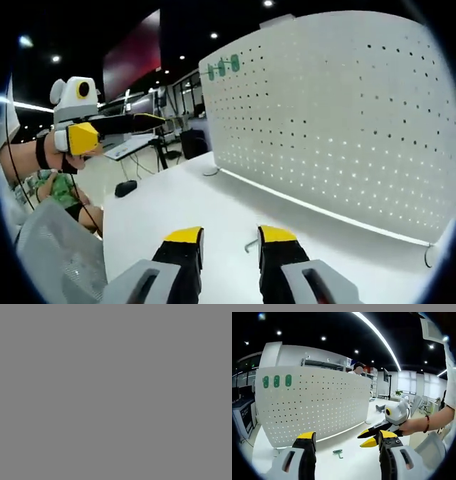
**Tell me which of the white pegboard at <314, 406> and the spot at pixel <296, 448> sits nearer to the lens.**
spot at pixel <296, 448>

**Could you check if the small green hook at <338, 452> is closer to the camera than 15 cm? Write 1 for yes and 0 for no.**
0

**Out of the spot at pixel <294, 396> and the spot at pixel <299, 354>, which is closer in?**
spot at pixel <294, 396>

